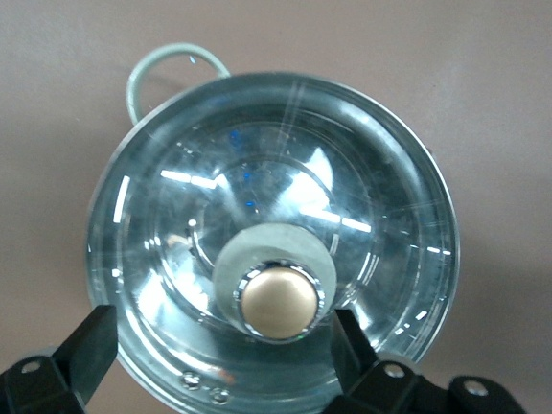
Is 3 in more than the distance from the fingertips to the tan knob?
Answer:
yes
